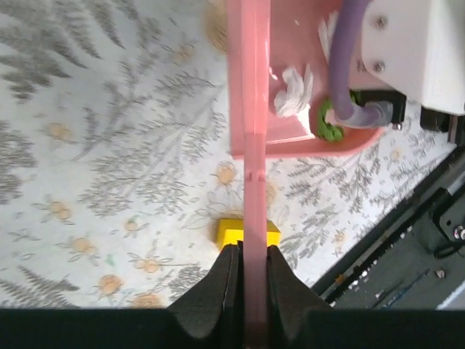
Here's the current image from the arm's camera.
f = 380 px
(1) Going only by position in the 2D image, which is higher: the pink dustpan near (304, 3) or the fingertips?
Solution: The pink dustpan near (304, 3)
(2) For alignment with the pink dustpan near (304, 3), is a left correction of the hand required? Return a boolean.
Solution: False
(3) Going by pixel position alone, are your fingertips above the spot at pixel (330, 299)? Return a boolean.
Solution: True
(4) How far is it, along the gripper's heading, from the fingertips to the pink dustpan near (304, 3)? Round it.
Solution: About 0.23 metres
